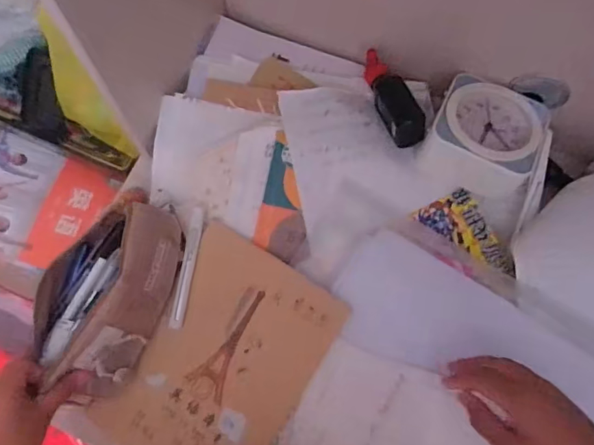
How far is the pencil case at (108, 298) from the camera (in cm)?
51.3
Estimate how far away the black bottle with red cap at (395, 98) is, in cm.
56.7
